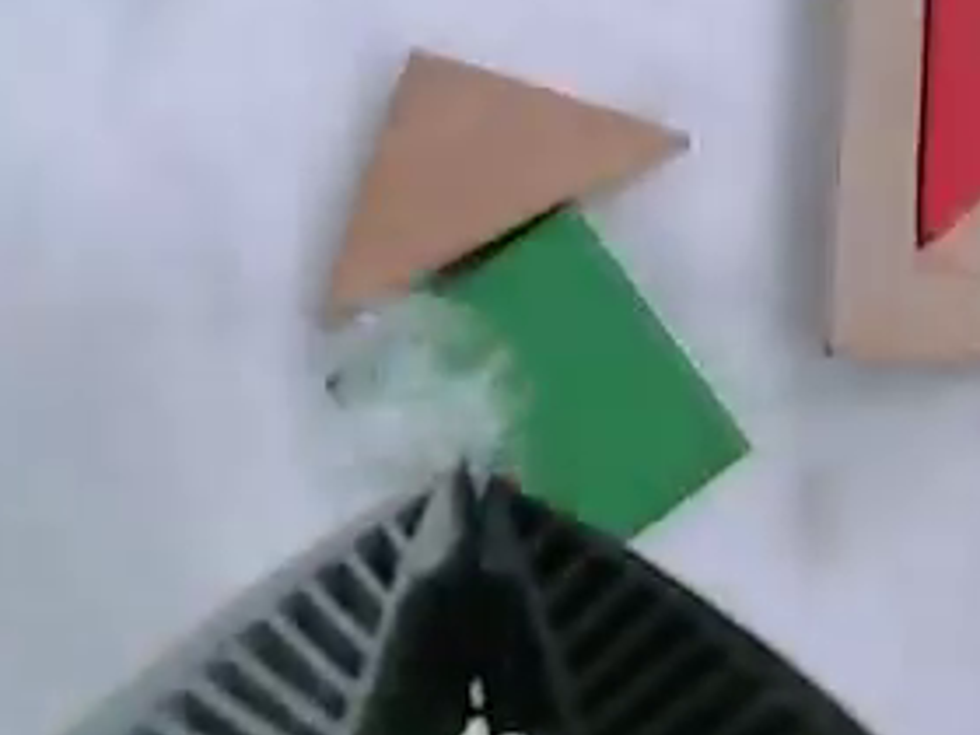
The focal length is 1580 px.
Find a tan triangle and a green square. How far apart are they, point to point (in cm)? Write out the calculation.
Tan triangle: at (481, 159), depth ≈ 17.9 cm
Green square: at (586, 372), depth ≈ 17.4 cm
Difference in the image plane ≈ 2.7 cm
Depth difference = 17.9 - 17.4 = 0.5 cm
Total distance = √(difference in the image plane² + depth difference²) = √(2.7² + 0.5²) = 2.7 cm
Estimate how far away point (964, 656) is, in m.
0.176
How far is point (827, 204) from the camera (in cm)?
18.3
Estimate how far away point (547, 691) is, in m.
0.106
